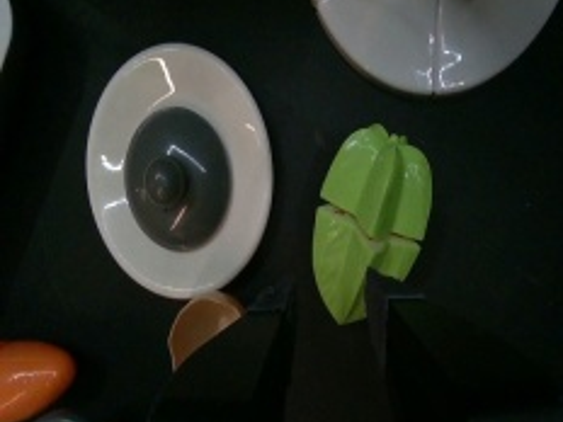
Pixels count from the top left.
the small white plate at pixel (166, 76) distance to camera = 20 centimeters
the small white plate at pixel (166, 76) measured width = 10 centimeters
